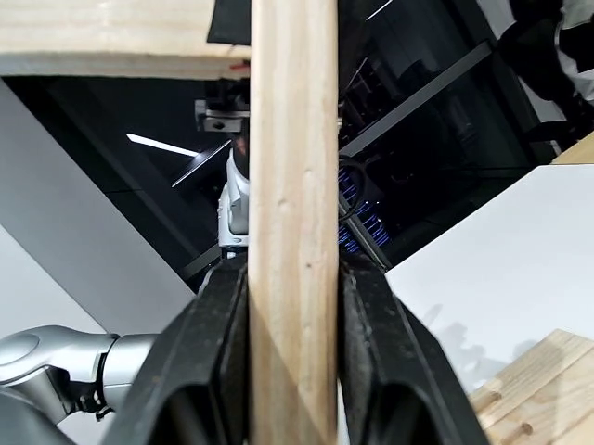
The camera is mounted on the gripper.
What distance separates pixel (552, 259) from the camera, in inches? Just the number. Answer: 14.9
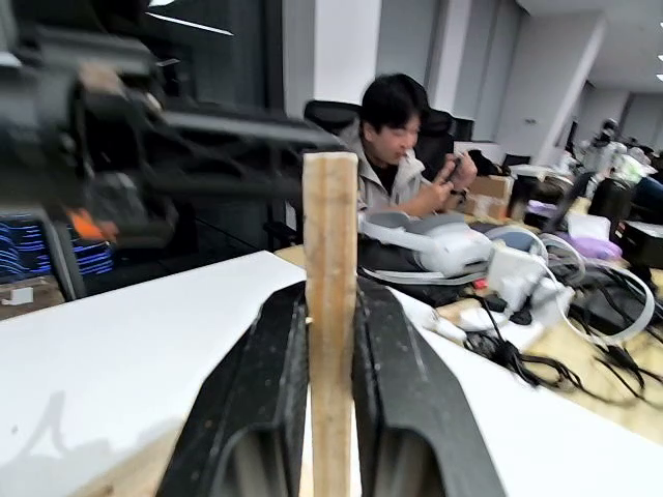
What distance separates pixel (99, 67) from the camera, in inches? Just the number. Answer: 3.6
